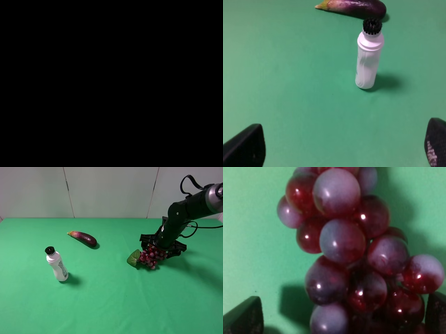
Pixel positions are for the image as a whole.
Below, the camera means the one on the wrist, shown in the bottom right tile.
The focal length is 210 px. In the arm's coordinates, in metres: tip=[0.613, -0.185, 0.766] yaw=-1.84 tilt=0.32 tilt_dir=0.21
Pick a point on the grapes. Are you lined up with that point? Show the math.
Grapes: pixel (345, 246)
Where the gripper would land: (342, 305)
Error right in the picture ≈ 0.005 m
Error up in the picture ≈ 0.038 m
Picture right, in the arm's axes = (cos(yaw), sin(yaw)) = (cos(-1.84), sin(-1.84)) = (-0.266, -0.964)
Picture up, in the arm's axes = (-sin(yaw), cos(yaw)) = (0.964, -0.266)
Move = error right × picture right + error up × picture up = 0.005 × (-0.266, -0.964) + 0.038 × (0.964, -0.266) = (0.035, -0.015) m
Target = tip + move = (0.613, -0.185) + (0.035, -0.015) = (0.648, -0.200) m
Distance to move = √(0.035² + (-0.015)²) = 0.038 m
Lined up (within 0.02 m)? 0.038 ≥ 0.02, so no
